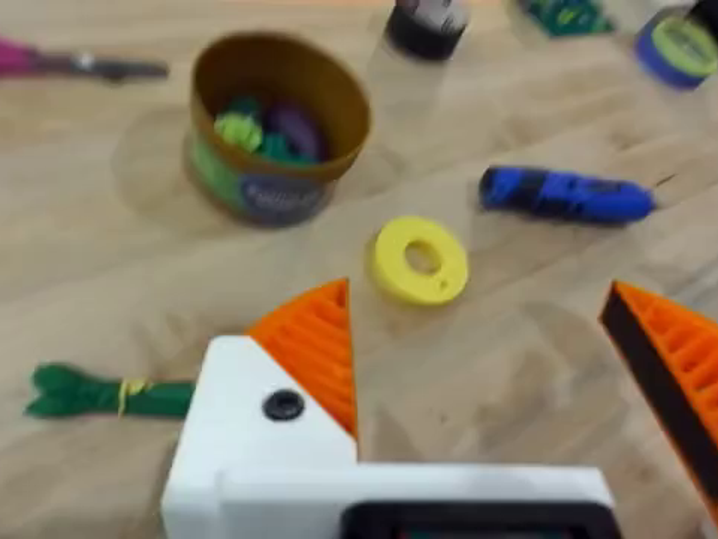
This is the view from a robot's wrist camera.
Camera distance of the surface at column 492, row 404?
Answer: Looks like 45.4 centimeters.
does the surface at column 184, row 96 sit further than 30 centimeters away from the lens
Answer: Yep.
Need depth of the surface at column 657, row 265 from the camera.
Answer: Roughly 60.8 centimeters.
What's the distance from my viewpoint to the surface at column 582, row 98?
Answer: Its depth is about 72.2 centimeters.
